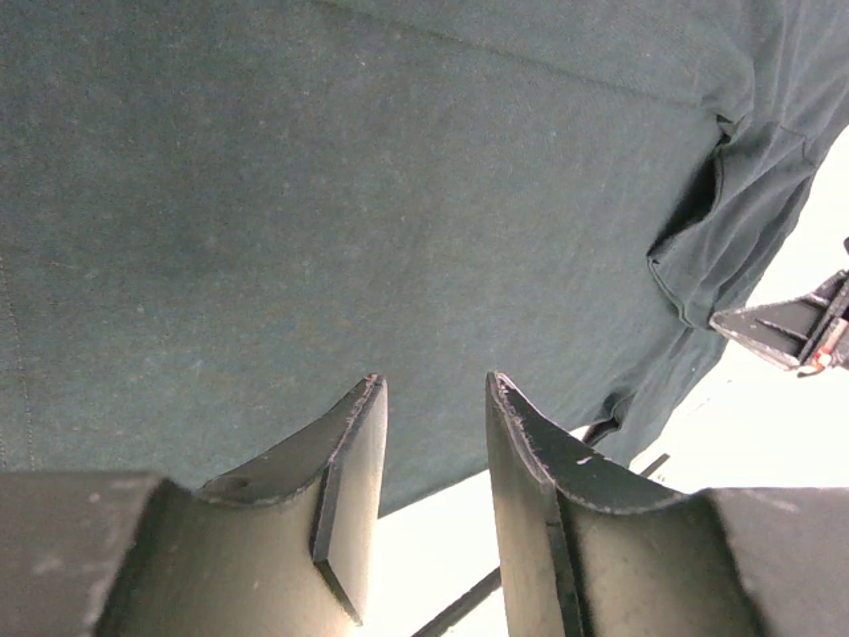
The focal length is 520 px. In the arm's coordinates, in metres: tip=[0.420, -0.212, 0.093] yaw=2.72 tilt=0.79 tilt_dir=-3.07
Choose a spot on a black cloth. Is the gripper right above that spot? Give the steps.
Black cloth: pixel (272, 202)
Going straight down, the gripper lands at: (310, 298)
Error right in the picture ~ -0.009 m
Error up in the picture ~ 0.041 m
Picture right, in the arm's axes = (cos(yaw), sin(yaw)) = (cos(2.72), sin(2.72)) = (-0.912, 0.409)
Picture up, in the arm's axes = (-sin(yaw), cos(yaw)) = (-0.409, -0.912)
Move = error right * picture right + error up * picture up = -0.009 * (-0.912, 0.409) + 0.041 * (-0.409, -0.912) = (-0.009, -0.041) m
Goal = tip + move = (0.420, -0.212) + (-0.009, -0.041) = (0.411, -0.253) m
Length of the move = sqrt((-0.009)**2 + (-0.041)**2) = 0.042 m
Lined up (within 0.02 m)? 0.042 >= 0.02, so no
